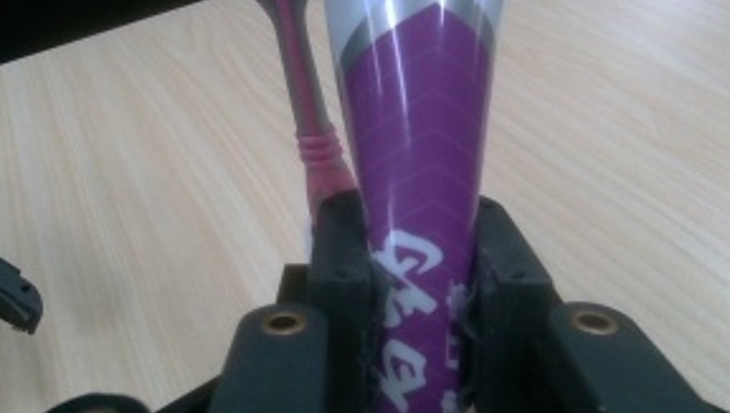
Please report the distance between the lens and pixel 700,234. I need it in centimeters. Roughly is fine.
25cm
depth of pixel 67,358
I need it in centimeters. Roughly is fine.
23cm
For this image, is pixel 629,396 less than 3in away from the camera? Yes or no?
yes
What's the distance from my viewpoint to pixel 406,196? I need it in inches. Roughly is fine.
3in
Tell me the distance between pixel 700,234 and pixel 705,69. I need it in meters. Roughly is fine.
0.15m
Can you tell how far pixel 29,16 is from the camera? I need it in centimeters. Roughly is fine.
51cm
